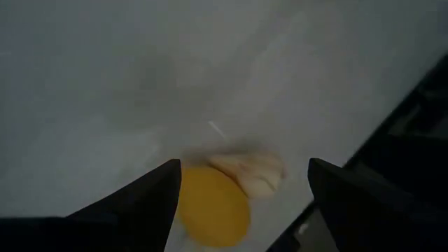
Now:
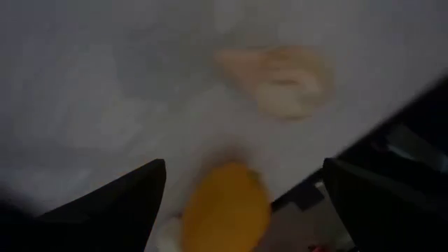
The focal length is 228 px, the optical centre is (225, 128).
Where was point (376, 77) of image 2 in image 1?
[323, 149]
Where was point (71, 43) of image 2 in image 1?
[112, 155]
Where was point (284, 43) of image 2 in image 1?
[256, 136]
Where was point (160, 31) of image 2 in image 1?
[173, 140]
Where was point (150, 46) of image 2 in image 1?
[166, 150]
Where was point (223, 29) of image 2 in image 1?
[215, 133]
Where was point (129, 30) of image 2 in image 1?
[152, 142]
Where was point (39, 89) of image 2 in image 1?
[85, 189]
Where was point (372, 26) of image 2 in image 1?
[312, 118]
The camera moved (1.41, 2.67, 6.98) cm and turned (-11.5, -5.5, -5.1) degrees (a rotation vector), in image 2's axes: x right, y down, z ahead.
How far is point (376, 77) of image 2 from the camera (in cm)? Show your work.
In image 1: (323, 149)
Lens distortion: small
With the camera's turn undone = (323, 149) rotated by (11.5, 5.5, 5.1) degrees = (350, 113)
Shift in y = 113 - 77 = 36 px
Pixels from centre = 113 - 128 = -15 px
Depth = (focal length × move down - pixels from centre × move ahead) / shift = (228 × 2.67 - (-15) × 6.98) / 36 = (608.76 - (-104.7)) / 36 = 713.46 / 36 = 19.8 cm
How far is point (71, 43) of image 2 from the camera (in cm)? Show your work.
In image 1: (112, 155)
Lens distortion: small
With the camera's turn undone = (112, 155) rotated by (11.5, 5.5, 5.1) degrees = (138, 100)
Shift in x = 138 - 71 = 67 px
Pixels from centre = 138 - 225 = -87 px
Depth = (focal length × move right - pixels from centre × move ahead) / shift = (228 × 1.41 - (-87) × 6.98) / 67 = (321.48 - (-607.26)) / 67 = 928.74 / 67 = 13.9 cm
